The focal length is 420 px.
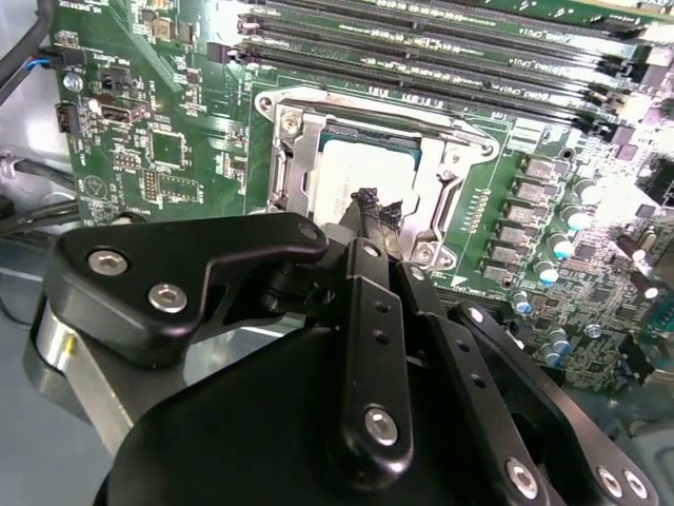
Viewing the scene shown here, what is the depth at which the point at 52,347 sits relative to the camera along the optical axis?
0.074 metres

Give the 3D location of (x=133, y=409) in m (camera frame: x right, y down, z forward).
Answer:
(-0.031, 0.024, 0.063)

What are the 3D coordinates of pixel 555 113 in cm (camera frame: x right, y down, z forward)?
(8.5, -5.3, 15.9)

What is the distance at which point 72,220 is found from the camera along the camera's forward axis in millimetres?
235

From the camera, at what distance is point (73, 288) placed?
6.7cm

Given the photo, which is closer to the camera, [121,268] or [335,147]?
[121,268]

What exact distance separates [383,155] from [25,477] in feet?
0.612

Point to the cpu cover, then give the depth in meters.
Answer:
[297, 174], 0.182 meters

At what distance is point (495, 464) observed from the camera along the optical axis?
0.208 ft

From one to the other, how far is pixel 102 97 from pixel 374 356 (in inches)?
6.60

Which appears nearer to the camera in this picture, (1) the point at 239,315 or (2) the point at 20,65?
(1) the point at 239,315

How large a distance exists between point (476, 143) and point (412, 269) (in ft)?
0.240

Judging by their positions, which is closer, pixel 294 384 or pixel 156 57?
pixel 294 384

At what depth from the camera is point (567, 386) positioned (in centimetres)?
23.0

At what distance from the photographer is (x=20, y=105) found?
0.208m

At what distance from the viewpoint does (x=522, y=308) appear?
199 mm

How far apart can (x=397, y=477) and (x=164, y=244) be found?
60mm

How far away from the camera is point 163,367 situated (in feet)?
0.236

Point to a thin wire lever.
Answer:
[459, 199]
